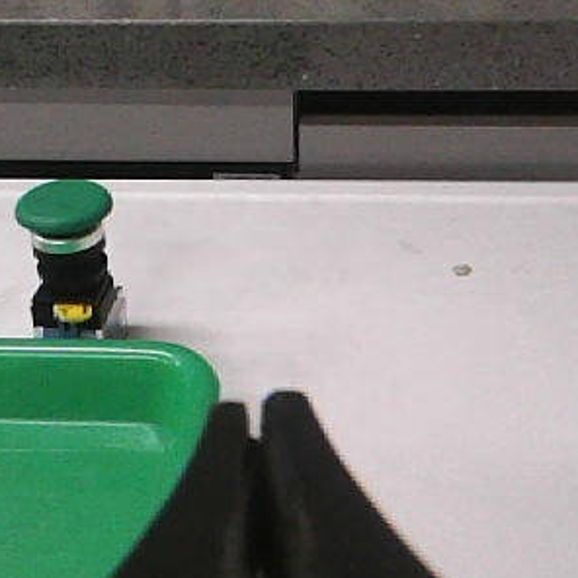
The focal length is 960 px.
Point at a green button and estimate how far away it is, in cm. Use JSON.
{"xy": [57, 209], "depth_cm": 37.5}
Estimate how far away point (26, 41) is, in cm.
51.7
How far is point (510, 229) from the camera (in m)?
0.496
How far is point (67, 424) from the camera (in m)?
0.378
